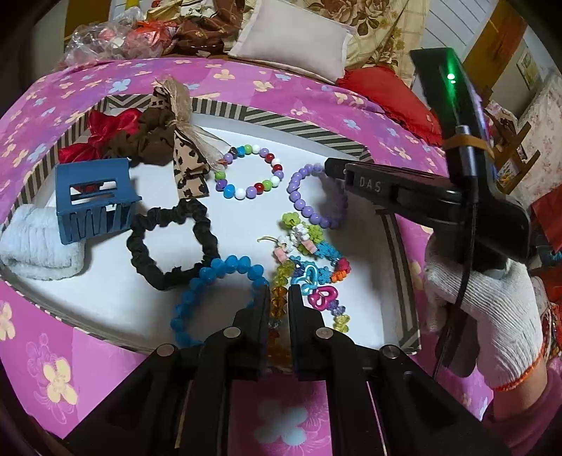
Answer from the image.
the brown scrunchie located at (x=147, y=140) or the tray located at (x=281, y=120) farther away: the tray
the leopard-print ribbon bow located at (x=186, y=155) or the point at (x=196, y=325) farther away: the leopard-print ribbon bow located at (x=186, y=155)
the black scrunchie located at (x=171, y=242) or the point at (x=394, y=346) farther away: the black scrunchie located at (x=171, y=242)
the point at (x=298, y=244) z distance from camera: 17cm
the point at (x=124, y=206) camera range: 11cm
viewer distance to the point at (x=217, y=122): 21cm
